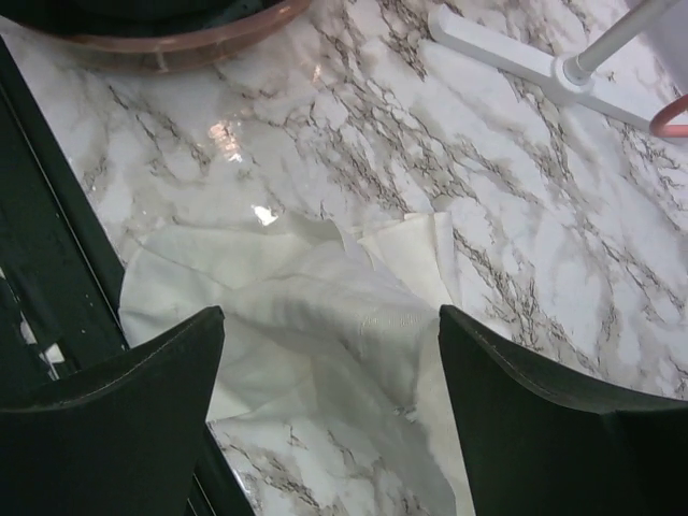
> What's the depth to the surface at (503, 241)?
[A] 21.9 cm [B] 46.8 cm
B
> Say the depth of the surface at (383, 118).
[A] 416.4 cm [B] 46.9 cm [C] 97.1 cm [D] 201.1 cm
B
> If I drew a straight line from the surface at (524, 142) to the surface at (383, 118), how long would it be?
[A] 34.7 cm [B] 17.3 cm [C] 69.8 cm
B
